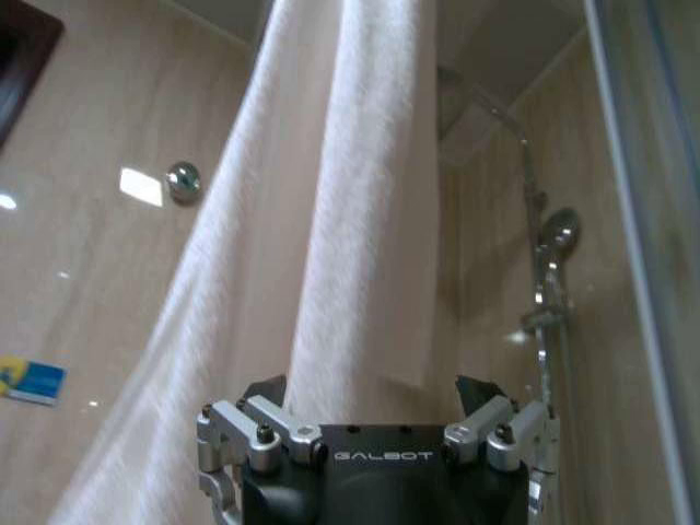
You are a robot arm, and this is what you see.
### delta depth point (x=238, y=70) vs point (x=112, y=177)?
[A] 39.2 centimetres [B] 16.0 centimetres [C] 25.0 centimetres
C

### Ranking point (x=46, y=224) and point (x=540, y=78) by distance from the camera, which comes out farther?
[A] point (x=46, y=224) [B] point (x=540, y=78)
B

### How far are point (x=77, y=454) and point (x=604, y=467) from each other?
[A] 539.1 centimetres [B] 247.2 centimetres [C] 1175.6 centimetres [D] 113.4 centimetres
D

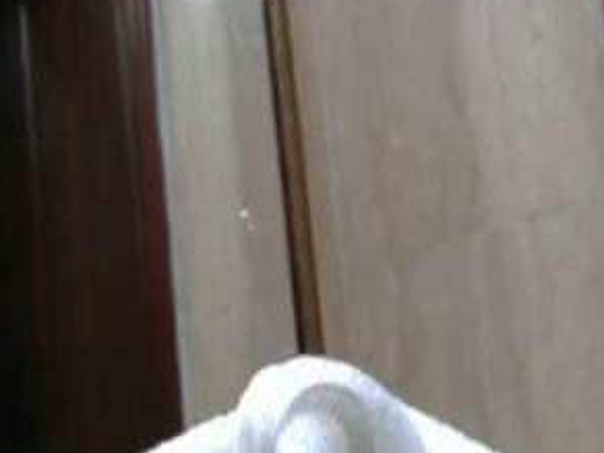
### Ranking point (x=40, y=34) and point (x=356, y=224) by distance from the camera, which comes out farther?
[A] point (x=356, y=224) [B] point (x=40, y=34)
B

### How far are point (x=365, y=195) and point (x=356, y=224) from each other?
[A] 0.8 centimetres [B] 1.7 centimetres [C] 6.5 centimetres [D] 3.3 centimetres
D

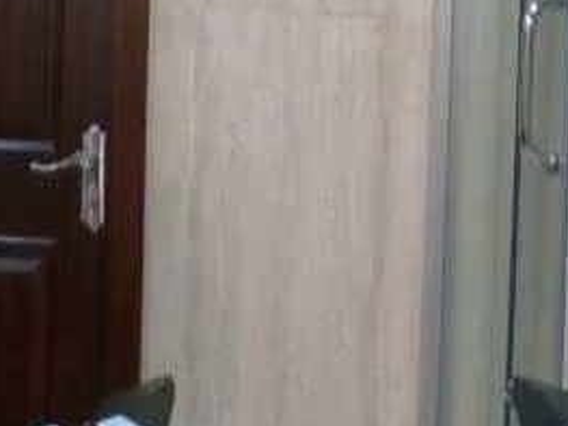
### Ranking the shower door handle at (x=530, y=33) and point (x=191, y=76) by distance from the camera, which comes out farther?
[A] point (x=191, y=76) [B] the shower door handle at (x=530, y=33)
A

### How far are point (x=201, y=72) and the shower door handle at (x=530, y=33) from each other?
[A] 38.5 centimetres [B] 62.8 centimetres [C] 166.9 centimetres [D] 102.4 centimetres
B

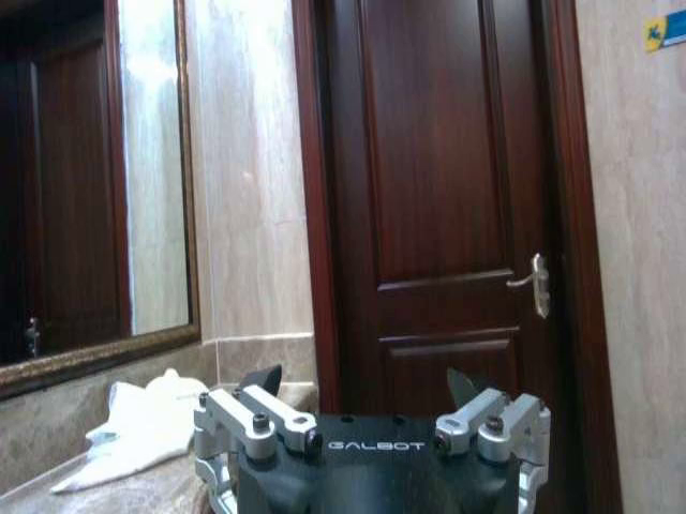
### Ranking point (x=355, y=207) and the towel at (x=133, y=427) by distance from the camera, which comes out farther?
[A] point (x=355, y=207) [B] the towel at (x=133, y=427)
A

### How far are the towel at (x=133, y=427) and point (x=245, y=34) from each other?
[A] 153.4 centimetres [B] 230.0 centimetres [C] 102.3 centimetres
C

